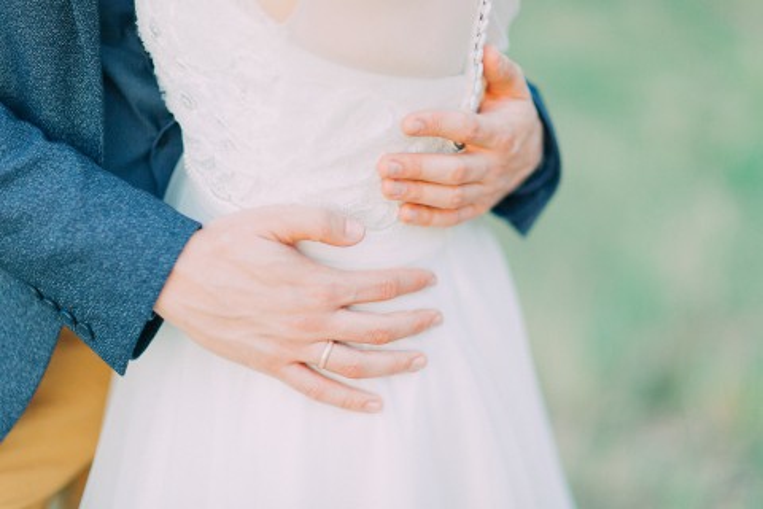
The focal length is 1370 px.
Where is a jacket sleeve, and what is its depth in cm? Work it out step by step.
Pixel: (536, 182)
Edge pixels: (520, 233), (538, 89)
Size in pixels = sqrt((538 - 520)^2 + (233 - 89)^2) = 145 px
True size ≈ 11.5 cm
Depth = focal length * true size / size in pixels = 1370 * 11.5 / 145 = 108.7 cm
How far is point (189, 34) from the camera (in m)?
0.84
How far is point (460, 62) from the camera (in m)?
0.86
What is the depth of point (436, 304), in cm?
90.3
